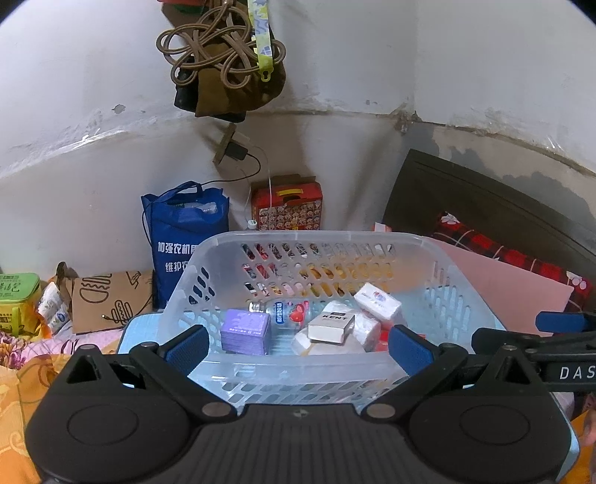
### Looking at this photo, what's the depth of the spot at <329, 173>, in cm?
103.6

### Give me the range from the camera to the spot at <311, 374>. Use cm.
17.1

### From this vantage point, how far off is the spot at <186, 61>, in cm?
46.5

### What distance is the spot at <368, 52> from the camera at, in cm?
81.5

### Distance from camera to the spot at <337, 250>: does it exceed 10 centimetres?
Yes.

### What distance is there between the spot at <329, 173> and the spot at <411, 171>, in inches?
15.3

